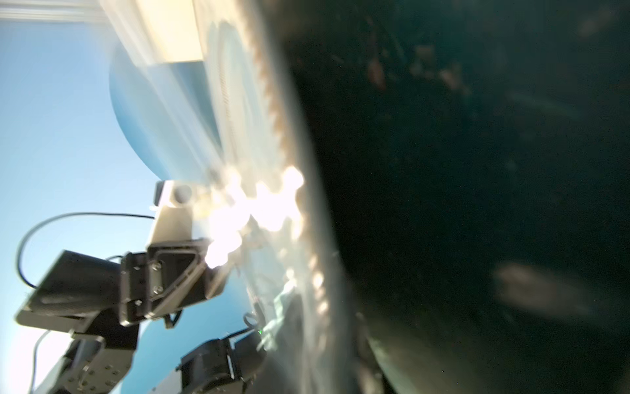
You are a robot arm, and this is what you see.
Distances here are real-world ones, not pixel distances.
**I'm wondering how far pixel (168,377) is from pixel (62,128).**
62.3 cm

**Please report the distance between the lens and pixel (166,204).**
26.0 cm

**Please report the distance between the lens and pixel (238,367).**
40.1 cm

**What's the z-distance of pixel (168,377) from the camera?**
36.8 cm

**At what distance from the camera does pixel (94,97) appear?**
58.7 cm

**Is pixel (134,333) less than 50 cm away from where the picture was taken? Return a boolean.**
true

